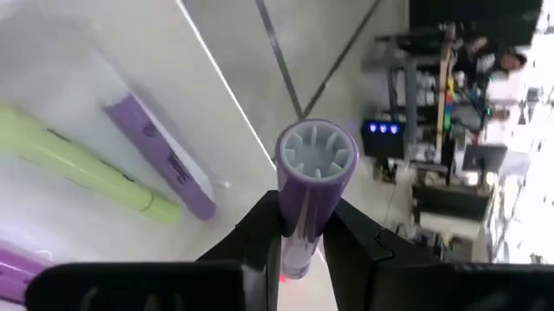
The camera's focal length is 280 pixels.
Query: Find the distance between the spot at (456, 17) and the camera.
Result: ~3.50 m.
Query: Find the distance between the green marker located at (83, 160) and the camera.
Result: ~0.15 m.
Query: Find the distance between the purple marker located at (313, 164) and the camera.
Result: ~0.07 m.
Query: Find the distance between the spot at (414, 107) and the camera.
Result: ~2.90 m.
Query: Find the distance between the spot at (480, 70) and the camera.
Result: ~2.80 m.
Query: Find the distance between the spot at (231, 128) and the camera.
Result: ~0.17 m.
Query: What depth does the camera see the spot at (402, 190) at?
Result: ~4.79 m.
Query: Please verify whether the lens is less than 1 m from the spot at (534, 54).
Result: No.
